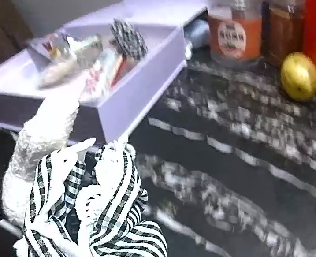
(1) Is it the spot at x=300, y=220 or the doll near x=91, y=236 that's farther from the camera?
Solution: the spot at x=300, y=220
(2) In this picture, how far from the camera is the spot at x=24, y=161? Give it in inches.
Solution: 4.2 inches
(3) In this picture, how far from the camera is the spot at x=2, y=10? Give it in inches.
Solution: 31.2 inches
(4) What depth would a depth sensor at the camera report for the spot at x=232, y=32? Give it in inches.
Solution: 14.3 inches
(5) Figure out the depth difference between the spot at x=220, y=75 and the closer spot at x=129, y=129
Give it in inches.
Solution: 3.6 inches
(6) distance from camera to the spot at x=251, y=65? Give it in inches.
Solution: 15.6 inches
